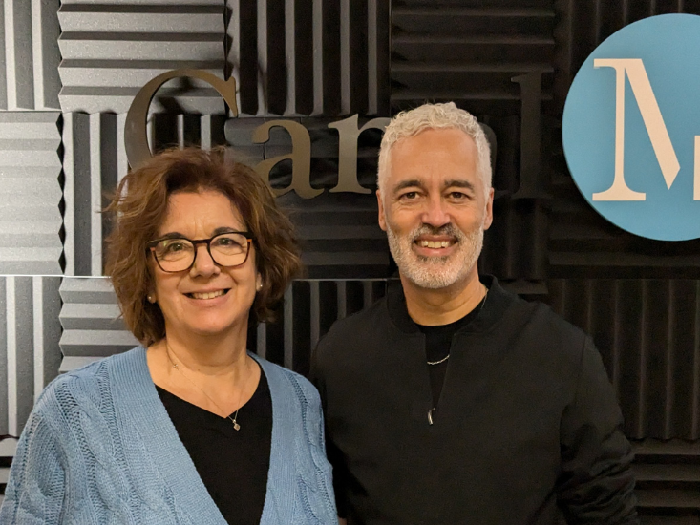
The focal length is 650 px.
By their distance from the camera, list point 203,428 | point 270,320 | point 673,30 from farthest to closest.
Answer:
point 673,30
point 270,320
point 203,428

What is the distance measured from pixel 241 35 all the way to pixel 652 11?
4.77 feet

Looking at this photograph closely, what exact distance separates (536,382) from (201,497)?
2.83 ft

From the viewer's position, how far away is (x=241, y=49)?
2.30m

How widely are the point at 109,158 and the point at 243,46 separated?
629mm

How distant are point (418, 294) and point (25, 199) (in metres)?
1.52

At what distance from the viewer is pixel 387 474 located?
163cm

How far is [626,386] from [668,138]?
876mm

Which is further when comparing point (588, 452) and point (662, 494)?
point (662, 494)

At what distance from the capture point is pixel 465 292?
173 cm

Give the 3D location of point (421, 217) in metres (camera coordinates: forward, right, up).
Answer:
(1.68, 0.19, 0.12)

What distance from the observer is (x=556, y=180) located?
229cm

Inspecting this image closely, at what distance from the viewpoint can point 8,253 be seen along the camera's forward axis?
2.36m

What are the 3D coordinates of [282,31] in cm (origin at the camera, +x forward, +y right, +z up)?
(231, -24, 82)

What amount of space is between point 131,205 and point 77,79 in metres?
1.18

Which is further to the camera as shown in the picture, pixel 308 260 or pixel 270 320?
pixel 308 260

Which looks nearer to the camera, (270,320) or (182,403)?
(182,403)

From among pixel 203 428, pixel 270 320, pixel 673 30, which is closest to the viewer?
pixel 203 428

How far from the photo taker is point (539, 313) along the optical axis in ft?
5.74

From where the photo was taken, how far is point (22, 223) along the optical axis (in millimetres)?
2351

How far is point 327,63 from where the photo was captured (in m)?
2.31

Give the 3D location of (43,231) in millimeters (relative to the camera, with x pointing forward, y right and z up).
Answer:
(2347, -1104, 112)

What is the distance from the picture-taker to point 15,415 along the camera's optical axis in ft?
7.81
